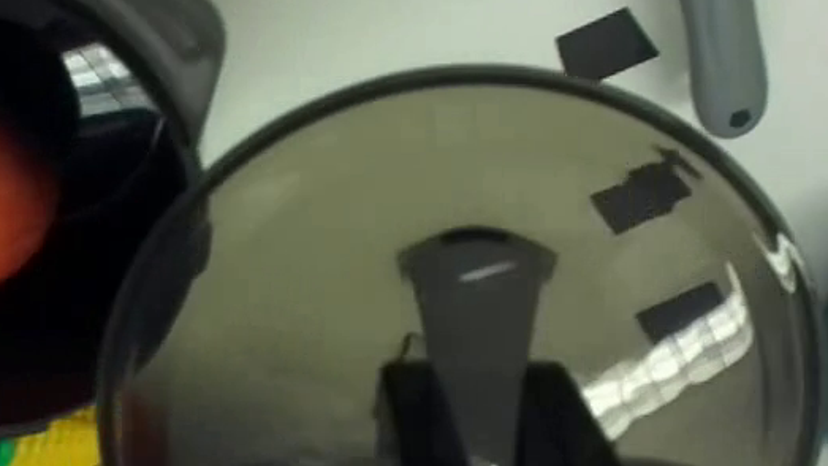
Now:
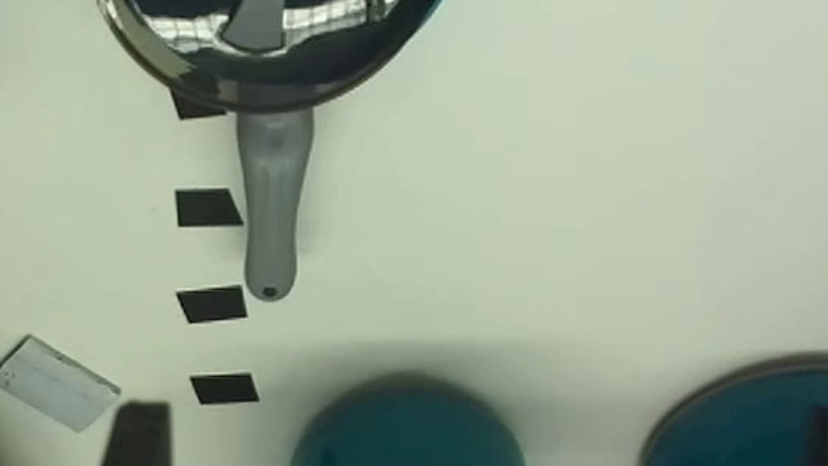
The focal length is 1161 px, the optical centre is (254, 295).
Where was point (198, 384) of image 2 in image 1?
[648, 321]
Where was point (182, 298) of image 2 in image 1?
[600, 202]
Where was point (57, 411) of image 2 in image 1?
hidden
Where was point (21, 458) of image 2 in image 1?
out of view
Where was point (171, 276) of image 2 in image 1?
[578, 174]
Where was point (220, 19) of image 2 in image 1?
out of view
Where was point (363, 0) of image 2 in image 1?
out of view
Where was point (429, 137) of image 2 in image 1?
out of view
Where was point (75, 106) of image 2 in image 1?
out of view
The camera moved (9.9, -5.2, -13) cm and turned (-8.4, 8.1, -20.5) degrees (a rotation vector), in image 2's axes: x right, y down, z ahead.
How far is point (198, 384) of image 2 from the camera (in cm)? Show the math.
In image 1: (648, 321)
Lens distortion: small
Corrected for the turn = (648, 321) rotated by (8.4, -8.1, 20.5) degrees = (472, 259)
Parallax in x = 472 − 198 = 274 px
Pixels from centre = 472 − 254 = 218 px
Depth = (focal length × move right − pixels from centre × move ahead) ÷ parallax = (1161 × 9.9 − 218 × (-13)) ÷ 274 = (11493.9 − (-2834)) ÷ 274 = 14327.9 ÷ 274 = 52.3 cm
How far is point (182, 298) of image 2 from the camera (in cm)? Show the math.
In image 1: (600, 202)
Lens distortion: small
Corrected for the turn = (600, 202) rotated by (8.4, -8.1, 20.5) degrees = (474, 134)
Parallax in x = 474 − 182 = 292 px
Pixels from centre = 474 − 254 = 220 px
Depth = (focal length × move right − pixels from centre × move ahead) ÷ parallax = (1161 × 9.9 − 220 × (-13)) ÷ 292 = (11493.9 − (-2860)) ÷ 292 = 14353.9 ÷ 292 = 49.2 cm
